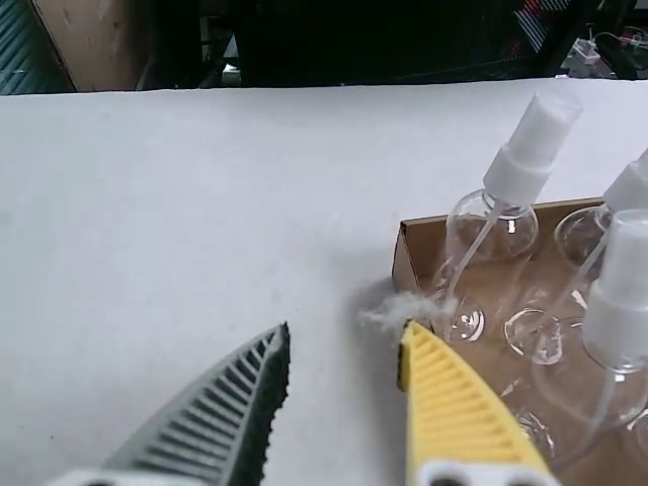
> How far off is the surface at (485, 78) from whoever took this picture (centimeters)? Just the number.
62
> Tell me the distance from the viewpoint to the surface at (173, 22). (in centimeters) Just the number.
135
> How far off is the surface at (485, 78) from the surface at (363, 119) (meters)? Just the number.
0.30
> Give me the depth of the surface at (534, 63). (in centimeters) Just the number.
62
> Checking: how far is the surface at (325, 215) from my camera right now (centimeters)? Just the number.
34
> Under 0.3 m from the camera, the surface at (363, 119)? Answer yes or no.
No.
